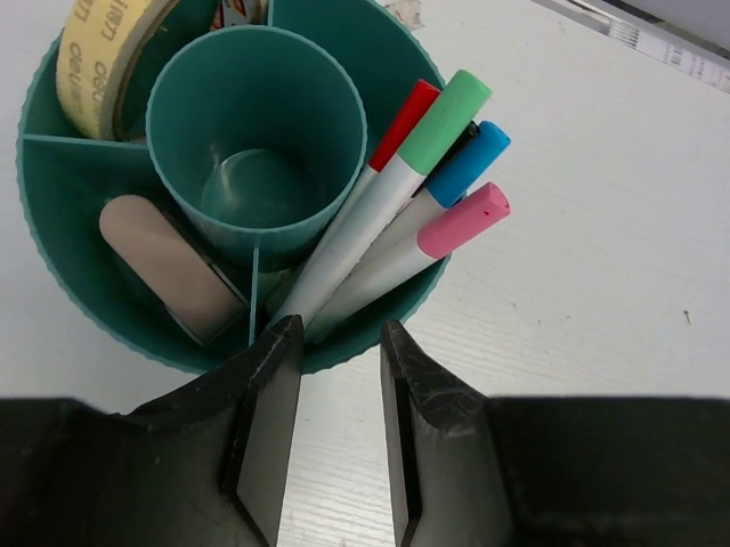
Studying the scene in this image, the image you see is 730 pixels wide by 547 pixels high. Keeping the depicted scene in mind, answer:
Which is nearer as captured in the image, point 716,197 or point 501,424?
point 501,424

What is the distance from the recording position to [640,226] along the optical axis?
29.2cm

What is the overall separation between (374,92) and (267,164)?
0.06m

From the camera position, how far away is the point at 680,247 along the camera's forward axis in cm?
29.6

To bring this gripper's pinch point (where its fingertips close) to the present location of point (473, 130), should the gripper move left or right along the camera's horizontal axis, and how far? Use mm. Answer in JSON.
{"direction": "right", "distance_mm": 42}

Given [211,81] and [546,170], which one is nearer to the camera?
[211,81]

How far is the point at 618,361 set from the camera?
0.910 ft

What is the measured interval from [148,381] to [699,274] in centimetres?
34.7

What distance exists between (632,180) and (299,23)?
0.24m

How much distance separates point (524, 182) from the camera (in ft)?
0.91

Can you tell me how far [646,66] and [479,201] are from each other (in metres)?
0.27

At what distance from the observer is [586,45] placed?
299 millimetres

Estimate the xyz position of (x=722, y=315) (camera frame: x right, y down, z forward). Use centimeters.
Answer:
(24.6, 2.5, 29.7)

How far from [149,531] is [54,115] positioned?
15.1cm

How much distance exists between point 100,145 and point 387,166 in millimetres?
92

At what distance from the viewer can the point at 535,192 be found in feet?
0.92

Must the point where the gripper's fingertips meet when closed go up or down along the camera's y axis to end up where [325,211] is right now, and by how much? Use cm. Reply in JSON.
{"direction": "up", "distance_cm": 3.7}

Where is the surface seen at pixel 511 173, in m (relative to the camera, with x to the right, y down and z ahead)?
(0.096, -0.065, 0.277)

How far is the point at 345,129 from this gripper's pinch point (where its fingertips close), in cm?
7.2

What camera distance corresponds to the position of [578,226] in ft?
0.93

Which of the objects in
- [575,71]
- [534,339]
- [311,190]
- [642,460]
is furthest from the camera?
[575,71]

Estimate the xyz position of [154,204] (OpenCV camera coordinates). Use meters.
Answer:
(-0.077, -0.028, 0.170)

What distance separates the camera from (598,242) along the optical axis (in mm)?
284

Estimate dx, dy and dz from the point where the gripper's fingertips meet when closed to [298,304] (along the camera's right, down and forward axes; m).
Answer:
(-0.016, -0.007, 0.013)

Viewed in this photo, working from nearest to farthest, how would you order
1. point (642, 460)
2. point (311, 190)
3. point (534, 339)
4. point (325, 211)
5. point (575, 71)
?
point (642, 460) → point (325, 211) → point (311, 190) → point (534, 339) → point (575, 71)

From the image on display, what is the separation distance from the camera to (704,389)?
0.29 metres

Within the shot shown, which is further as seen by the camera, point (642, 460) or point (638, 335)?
point (638, 335)
